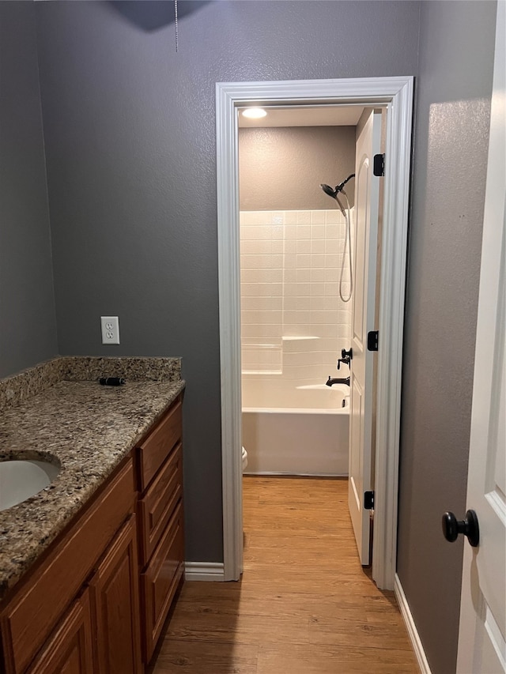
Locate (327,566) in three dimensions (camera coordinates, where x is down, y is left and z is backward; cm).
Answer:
(112, -37, -221)

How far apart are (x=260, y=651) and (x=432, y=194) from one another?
70.9 inches

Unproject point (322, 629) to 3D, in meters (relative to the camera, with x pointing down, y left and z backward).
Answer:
(1.19, -0.28, -1.83)

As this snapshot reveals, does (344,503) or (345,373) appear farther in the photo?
(345,373)

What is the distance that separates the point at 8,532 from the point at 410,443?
1462 millimetres

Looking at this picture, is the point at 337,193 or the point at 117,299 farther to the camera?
the point at 337,193

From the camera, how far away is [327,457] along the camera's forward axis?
3123mm

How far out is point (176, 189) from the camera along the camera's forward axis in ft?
6.29

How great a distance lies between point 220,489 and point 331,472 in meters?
1.30

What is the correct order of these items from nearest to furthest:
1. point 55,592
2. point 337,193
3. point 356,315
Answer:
point 55,592, point 356,315, point 337,193

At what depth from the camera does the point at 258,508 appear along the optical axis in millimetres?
2746

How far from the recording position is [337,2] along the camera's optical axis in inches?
68.9

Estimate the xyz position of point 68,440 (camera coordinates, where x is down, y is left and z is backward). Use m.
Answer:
(0.29, 0.53, -1.28)

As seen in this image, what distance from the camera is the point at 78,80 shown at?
1884 mm

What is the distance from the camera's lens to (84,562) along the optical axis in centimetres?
104

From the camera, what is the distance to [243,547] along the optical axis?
2283 millimetres

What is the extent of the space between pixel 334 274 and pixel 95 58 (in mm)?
2313

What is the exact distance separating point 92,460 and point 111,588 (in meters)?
0.37

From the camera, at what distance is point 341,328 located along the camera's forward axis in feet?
12.2

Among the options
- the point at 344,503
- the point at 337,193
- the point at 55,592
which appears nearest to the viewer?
the point at 55,592

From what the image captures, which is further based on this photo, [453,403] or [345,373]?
[345,373]

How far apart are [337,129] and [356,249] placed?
4.91ft

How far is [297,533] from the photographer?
2.48 m
